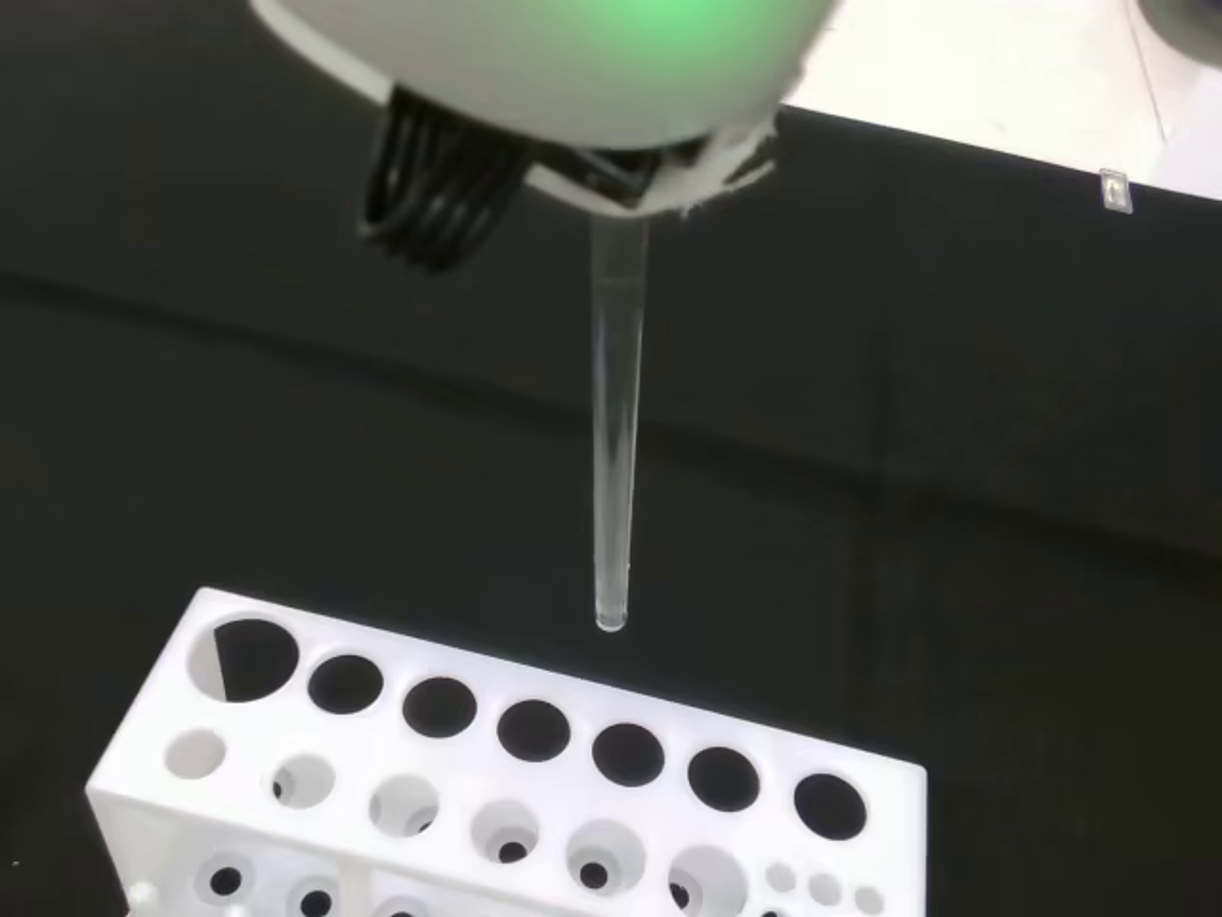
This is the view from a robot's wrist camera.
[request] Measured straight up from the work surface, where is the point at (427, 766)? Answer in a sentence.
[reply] Its height is 8.7cm.
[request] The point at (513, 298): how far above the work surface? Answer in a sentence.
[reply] Its height is 0.0cm.
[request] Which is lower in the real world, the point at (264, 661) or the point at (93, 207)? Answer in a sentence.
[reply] The point at (93, 207) is lower.
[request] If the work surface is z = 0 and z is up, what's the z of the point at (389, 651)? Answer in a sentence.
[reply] Its height is 8.7cm.
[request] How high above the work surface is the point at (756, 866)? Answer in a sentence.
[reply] It's 8.8cm up.
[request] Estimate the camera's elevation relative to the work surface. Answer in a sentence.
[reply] The camera is at 39.0cm.
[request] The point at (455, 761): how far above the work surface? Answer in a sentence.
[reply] It's 8.7cm up.
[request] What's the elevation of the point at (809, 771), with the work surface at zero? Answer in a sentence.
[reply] Its height is 8.9cm.
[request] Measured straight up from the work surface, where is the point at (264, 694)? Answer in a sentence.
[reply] It's 7.4cm up.
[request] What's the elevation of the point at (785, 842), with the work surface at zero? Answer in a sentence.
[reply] It's 8.8cm up.
